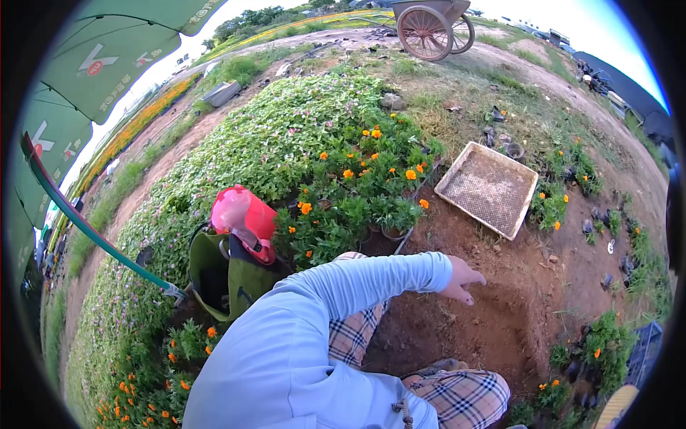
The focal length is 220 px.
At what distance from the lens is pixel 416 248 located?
854 mm

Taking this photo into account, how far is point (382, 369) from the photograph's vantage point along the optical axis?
0.636 m

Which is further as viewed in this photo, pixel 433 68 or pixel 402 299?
pixel 433 68

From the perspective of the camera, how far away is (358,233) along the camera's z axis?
2.689 feet

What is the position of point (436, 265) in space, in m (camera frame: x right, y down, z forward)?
(0.135, 0.068, 0.309)

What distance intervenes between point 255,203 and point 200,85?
6.224 metres

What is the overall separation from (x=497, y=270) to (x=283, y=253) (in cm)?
79.1

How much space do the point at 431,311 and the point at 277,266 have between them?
622 mm

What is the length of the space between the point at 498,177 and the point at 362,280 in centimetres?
99.0

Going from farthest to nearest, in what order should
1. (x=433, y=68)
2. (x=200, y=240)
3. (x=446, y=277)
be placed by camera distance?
1. (x=433, y=68)
2. (x=200, y=240)
3. (x=446, y=277)

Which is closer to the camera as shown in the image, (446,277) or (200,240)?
(446,277)

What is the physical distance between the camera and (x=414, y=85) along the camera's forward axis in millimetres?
1448

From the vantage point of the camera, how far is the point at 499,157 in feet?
3.037

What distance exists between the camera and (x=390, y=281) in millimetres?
313

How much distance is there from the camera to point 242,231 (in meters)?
0.890

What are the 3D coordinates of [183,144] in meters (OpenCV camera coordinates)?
(-1.931, -0.894, 1.958)

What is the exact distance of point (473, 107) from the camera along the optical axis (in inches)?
48.59

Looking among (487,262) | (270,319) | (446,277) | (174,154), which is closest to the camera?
(270,319)

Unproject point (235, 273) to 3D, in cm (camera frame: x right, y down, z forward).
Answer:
(-38.0, 18.0, 66.8)

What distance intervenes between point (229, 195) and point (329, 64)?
205.5 centimetres

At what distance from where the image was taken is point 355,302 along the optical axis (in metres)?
0.315

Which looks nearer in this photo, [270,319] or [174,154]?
[270,319]

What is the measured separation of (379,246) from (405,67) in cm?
169.0
